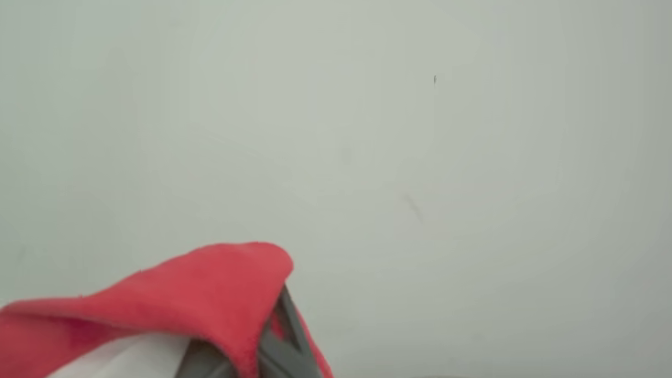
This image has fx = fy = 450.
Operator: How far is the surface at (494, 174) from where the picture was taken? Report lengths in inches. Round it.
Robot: Roughly 24in.
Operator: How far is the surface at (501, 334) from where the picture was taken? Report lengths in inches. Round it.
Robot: Roughly 26in.
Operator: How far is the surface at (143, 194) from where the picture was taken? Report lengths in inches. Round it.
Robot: Roughly 26in.
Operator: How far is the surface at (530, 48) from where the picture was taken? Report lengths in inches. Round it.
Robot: Roughly 23in.
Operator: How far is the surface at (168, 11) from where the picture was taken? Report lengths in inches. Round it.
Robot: Roughly 24in.
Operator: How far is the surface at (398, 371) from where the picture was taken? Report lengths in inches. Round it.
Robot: Roughly 28in.
